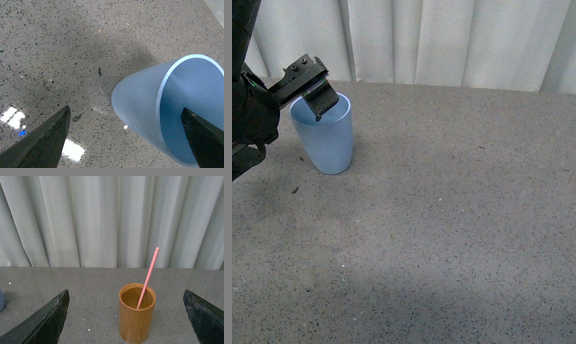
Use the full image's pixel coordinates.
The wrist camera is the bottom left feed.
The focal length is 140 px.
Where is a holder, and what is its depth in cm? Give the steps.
Pixel: (136, 317)
Endpoints: (119, 313), (152, 313)
Span in the image = 152 - 119 = 33 px
Physical span ≈ 7.1 cm
Distance = focal length * physical span / span in the image = 140 * 7.1 / 33 = 30.1 cm
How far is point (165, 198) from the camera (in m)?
0.511
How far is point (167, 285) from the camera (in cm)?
53.3
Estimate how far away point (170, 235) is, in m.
0.563
